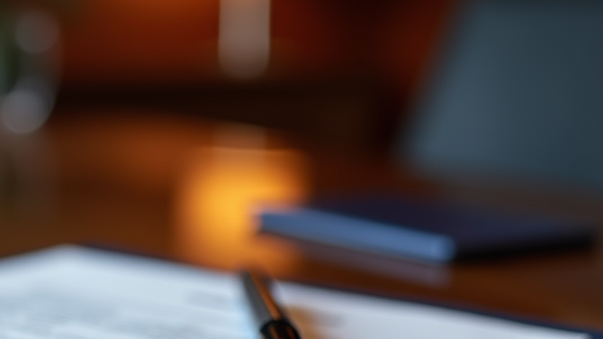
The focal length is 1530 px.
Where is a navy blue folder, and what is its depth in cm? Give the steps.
Position in the image: (423, 227)
Edges: (260, 218), (592, 235)
Apparent size = √((592 − 260)² + (235 − 218)²) = 332 px
Physical size ≈ 20.4 cm
Depth = focal length × physical size ÷ apparent size = 1530 × 20.4 ÷ 332 = 94.0 cm
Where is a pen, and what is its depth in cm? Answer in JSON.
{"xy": [275, 332], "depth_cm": 65.9}
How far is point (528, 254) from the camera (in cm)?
92.2
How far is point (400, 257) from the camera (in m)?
0.911
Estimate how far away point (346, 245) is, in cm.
94.2
